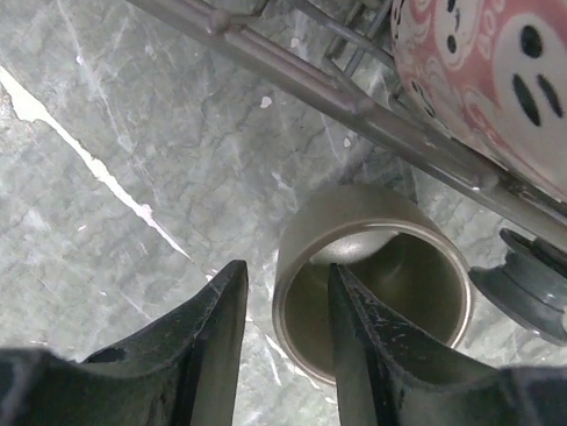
distance camera pixel [184, 396]
Answer in mm. Answer: 73 mm
distance camera pixel [56, 217]
Answer in mm. Answer: 191 mm
distance camera pixel [366, 151]
Answer in mm. Answer: 181 mm
distance camera pixel [124, 222]
Answer in mm. Answer: 192 mm
distance camera pixel [375, 306]
Answer in mm. Answer: 107 mm
distance camera pixel [535, 163]
Answer in mm. Answer: 76 mm
